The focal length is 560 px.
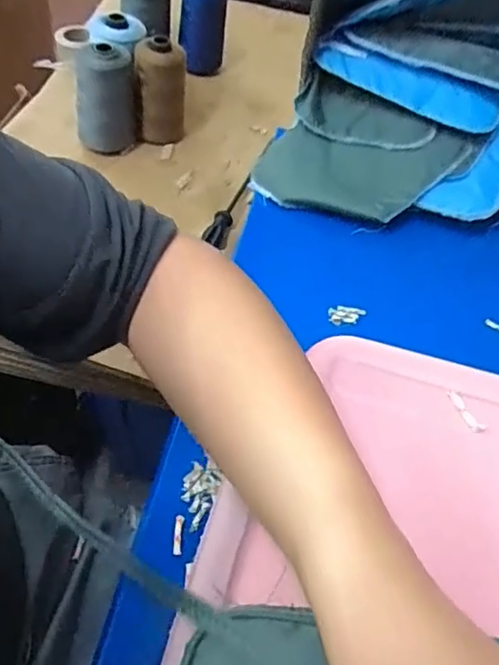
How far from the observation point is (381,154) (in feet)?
2.139

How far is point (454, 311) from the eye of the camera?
59.2cm

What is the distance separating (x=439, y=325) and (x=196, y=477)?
1.014 feet

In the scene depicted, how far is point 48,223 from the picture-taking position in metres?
0.278

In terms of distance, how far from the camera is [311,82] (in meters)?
0.668

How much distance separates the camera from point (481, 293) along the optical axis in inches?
23.45

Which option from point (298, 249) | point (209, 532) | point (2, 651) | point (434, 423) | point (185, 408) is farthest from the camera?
point (298, 249)

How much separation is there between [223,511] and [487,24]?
65.9cm

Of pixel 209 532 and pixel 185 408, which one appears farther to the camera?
pixel 209 532

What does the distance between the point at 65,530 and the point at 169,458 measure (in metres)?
0.125

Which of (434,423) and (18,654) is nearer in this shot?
(434,423)

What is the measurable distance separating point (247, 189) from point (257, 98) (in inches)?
7.26

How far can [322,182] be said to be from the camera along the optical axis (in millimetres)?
646

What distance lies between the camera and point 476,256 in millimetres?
623

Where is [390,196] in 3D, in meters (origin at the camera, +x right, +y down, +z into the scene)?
(0.153, -0.148, 0.629)

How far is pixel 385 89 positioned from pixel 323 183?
0.422 feet

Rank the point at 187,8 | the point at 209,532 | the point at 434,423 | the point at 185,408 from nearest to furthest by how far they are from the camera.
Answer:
the point at 185,408
the point at 434,423
the point at 209,532
the point at 187,8

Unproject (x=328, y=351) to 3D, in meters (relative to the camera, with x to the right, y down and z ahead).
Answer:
(0.050, 0.012, 0.360)

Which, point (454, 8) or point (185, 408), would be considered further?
point (454, 8)

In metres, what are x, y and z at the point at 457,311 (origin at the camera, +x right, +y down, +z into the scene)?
(0.212, -0.021, 0.590)

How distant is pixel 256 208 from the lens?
2.128 feet

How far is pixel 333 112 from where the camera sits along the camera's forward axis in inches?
26.11

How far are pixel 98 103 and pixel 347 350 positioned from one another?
453 mm
